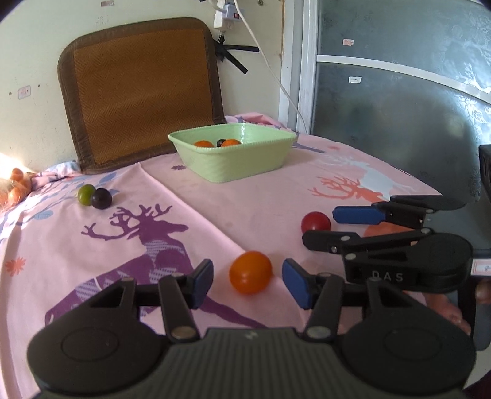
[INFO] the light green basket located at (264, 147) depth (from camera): 307 millimeters.
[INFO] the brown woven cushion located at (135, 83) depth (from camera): 405 millimeters.
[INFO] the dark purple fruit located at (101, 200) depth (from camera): 238 millimeters.
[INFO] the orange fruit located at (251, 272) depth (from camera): 148 millimeters.
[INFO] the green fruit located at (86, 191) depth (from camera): 241 millimeters.
